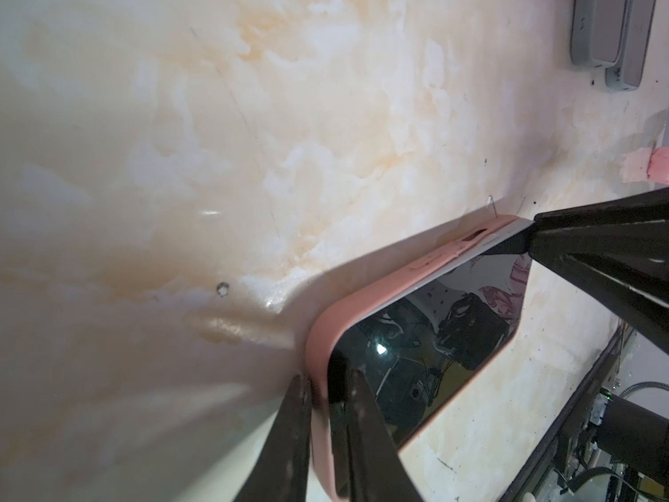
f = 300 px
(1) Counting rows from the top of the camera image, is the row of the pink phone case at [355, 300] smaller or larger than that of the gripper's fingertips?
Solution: Smaller.
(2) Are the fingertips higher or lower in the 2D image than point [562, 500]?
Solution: Higher.
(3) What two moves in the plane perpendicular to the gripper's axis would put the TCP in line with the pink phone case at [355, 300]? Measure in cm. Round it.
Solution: Right: 1 cm, up: 2 cm.
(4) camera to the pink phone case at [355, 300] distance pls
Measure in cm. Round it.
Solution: 10 cm.
